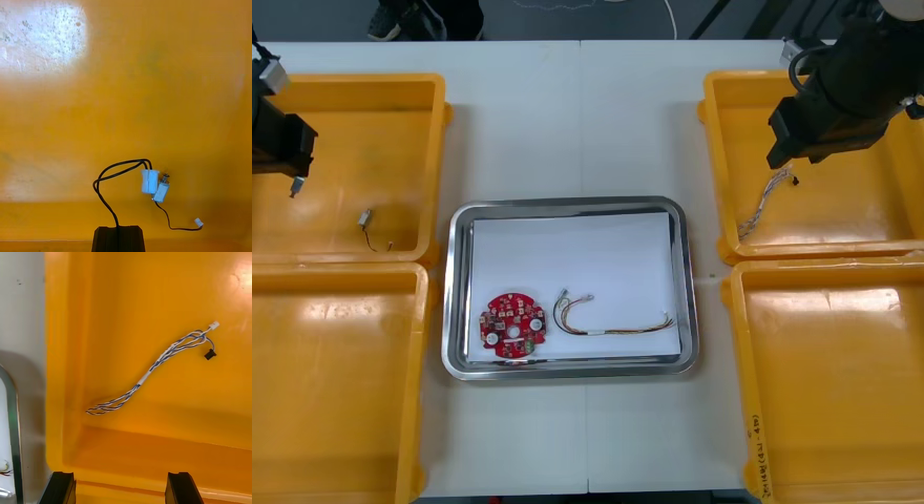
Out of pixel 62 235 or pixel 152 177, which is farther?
pixel 62 235

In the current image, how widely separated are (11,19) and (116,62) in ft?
0.28

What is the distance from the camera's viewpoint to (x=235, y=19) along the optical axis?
16.6 cm

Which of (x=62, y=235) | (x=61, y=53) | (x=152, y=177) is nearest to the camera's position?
(x=61, y=53)

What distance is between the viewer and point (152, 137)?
188 millimetres

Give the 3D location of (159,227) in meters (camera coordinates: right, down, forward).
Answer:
(0.037, 0.110, 0.217)

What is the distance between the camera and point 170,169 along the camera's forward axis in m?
0.20

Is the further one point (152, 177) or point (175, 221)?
point (175, 221)

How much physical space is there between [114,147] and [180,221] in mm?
111

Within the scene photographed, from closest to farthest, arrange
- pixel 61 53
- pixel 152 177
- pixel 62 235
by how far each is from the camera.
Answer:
pixel 61 53
pixel 152 177
pixel 62 235

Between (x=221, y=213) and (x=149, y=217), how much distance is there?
0.08 meters

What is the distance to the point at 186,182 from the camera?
0.20 metres

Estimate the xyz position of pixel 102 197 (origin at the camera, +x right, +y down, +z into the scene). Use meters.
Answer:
(-0.024, 0.072, 0.203)

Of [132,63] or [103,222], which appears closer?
[132,63]

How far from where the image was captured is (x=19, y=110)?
174 millimetres

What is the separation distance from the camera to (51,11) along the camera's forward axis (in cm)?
15.6

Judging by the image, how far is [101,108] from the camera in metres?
0.18

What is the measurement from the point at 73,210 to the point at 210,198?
142 mm

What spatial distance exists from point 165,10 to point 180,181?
0.497 ft

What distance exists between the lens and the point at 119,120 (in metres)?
0.18

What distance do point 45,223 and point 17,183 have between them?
0.05 meters

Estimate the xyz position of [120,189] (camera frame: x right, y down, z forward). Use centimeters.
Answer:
(-0.5, 6.3, 20.2)

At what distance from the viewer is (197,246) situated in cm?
22.0
